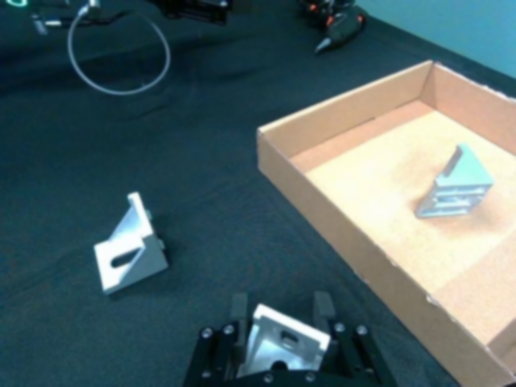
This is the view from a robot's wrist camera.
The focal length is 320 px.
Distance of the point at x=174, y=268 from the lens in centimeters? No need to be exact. Approximately 20 cm.
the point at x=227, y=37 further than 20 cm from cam Yes.
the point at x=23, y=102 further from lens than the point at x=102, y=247 Yes.
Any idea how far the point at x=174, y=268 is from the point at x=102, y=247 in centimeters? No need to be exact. Approximately 5 cm.
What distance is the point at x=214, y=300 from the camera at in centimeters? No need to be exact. Approximately 19 cm.
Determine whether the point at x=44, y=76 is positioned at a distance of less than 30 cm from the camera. No.
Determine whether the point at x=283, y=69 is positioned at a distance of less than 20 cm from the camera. No.
